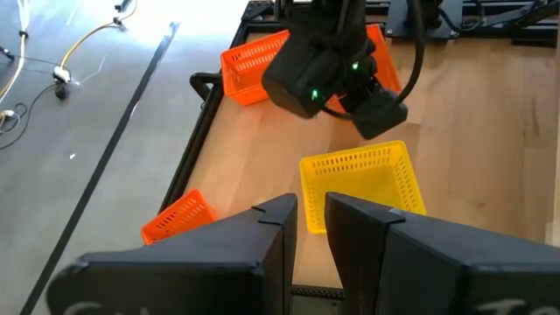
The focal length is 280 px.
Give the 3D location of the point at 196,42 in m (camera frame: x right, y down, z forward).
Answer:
(-0.591, -0.805, 1.946)

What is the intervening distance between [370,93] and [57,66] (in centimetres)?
263.5

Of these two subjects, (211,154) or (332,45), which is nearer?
(332,45)

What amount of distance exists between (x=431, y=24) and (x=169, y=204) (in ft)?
1.899

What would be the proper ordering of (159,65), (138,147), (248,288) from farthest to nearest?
(159,65), (138,147), (248,288)

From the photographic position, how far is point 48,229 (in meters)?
1.549

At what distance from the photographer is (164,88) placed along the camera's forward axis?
1826 millimetres

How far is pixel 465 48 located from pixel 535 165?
23.8cm

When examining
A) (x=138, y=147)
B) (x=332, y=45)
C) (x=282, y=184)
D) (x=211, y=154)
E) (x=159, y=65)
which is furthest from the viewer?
(x=159, y=65)

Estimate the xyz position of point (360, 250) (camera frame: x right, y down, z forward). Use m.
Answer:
(0.021, 0.024, 0.075)

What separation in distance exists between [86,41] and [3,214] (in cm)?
141.3

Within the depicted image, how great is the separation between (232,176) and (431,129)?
1.143 ft

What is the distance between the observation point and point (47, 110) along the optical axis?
199.4cm

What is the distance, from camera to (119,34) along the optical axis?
2.193 metres

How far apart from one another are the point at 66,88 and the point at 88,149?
0.664 metres

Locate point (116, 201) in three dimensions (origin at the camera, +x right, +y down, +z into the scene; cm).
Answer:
(-89.5, 23.2, 152.4)

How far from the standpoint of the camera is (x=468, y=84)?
1.566 feet

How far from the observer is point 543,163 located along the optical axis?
398 millimetres

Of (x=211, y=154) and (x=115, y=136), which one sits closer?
(x=211, y=154)

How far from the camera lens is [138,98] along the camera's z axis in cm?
183.9

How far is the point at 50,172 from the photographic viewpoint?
1732 millimetres

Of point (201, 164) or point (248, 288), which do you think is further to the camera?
point (201, 164)

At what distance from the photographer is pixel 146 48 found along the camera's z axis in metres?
2.046
